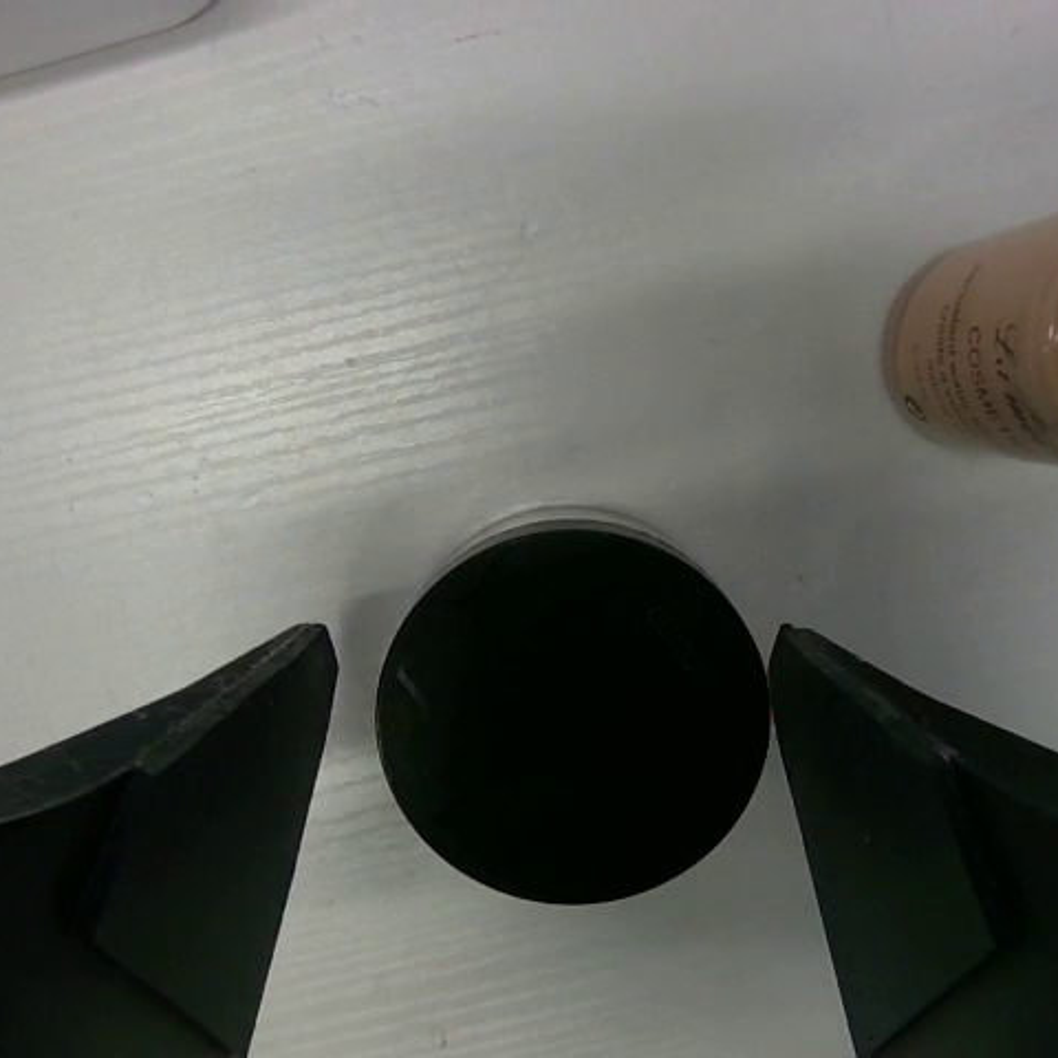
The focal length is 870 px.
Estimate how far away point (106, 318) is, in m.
0.15
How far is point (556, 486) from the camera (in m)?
0.16
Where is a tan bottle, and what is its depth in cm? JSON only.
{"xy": [1041, 331], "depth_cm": 10.1}
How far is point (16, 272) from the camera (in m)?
0.15
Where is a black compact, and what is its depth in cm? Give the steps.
Position in the image: (574, 710)
Edges: (427, 589), (719, 842)
Size in the image = sqrt((719 - 427)**2 + (842 - 589)**2) = 386 px
Real size ~ 6.1 cm
Depth = focal length * real size / size in the image = 870 * 6.1 / 386 = 13.7 cm
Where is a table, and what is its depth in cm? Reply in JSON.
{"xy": [181, 397], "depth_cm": 15.5}
